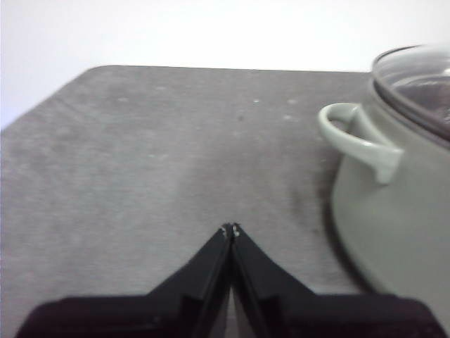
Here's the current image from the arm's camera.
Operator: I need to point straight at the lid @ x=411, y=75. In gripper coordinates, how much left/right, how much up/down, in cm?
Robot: Go 16.5 cm to the right and 4.9 cm up.
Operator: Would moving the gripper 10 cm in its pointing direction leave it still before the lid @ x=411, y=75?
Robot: yes
